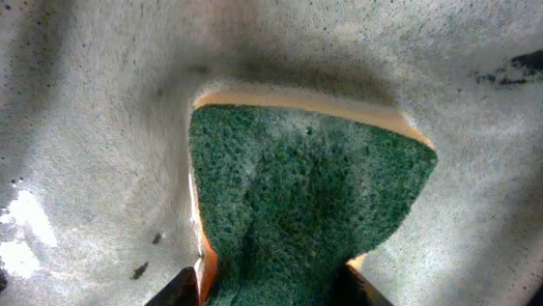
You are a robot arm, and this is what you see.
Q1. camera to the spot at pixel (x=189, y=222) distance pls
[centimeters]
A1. The camera is 10.5 cm from the spot at pixel (x=189, y=222).

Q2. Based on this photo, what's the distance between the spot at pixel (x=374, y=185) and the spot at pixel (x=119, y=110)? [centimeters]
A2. Straight line: 7.6 cm.

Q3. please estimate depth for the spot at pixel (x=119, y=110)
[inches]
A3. 4.0 in.

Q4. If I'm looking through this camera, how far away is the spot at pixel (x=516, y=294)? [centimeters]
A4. About 10.5 cm from the camera.

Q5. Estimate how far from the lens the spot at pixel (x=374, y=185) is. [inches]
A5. 3.1 in or so.

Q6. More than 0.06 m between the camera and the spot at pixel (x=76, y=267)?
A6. Yes.

